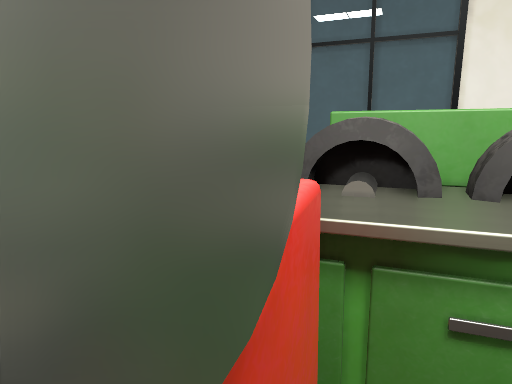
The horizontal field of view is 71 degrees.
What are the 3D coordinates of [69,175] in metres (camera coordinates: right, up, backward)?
(-0.069, 0.006, -0.131)

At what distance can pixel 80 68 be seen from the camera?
5.22 inches

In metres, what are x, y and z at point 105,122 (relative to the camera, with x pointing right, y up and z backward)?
(-0.062, 0.028, -0.146)

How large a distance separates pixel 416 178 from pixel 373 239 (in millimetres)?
322

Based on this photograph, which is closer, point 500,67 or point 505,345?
point 505,345

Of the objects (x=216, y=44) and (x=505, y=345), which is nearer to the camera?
(x=216, y=44)

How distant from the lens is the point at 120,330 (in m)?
0.162

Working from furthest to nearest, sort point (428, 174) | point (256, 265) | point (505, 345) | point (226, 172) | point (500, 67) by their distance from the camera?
point (500, 67), point (428, 174), point (505, 345), point (256, 265), point (226, 172)

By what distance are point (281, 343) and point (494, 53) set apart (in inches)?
115.32

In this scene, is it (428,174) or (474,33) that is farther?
(474,33)

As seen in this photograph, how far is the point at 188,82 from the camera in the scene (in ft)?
0.661

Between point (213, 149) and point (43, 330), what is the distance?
14.2 centimetres

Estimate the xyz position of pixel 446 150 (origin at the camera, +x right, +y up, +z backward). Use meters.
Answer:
(0.739, 0.161, -1.380)

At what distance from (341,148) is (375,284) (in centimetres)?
58.4

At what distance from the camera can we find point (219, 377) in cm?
26.5

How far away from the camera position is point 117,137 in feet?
0.500

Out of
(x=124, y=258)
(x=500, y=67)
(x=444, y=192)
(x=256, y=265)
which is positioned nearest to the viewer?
(x=124, y=258)

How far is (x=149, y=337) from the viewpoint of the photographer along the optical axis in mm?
182

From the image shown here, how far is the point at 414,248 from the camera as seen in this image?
41.35 inches

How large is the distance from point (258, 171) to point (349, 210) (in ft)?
2.848

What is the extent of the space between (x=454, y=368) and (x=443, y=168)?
71.8 cm

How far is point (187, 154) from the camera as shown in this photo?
0.673 ft

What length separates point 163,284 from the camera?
0.191 meters
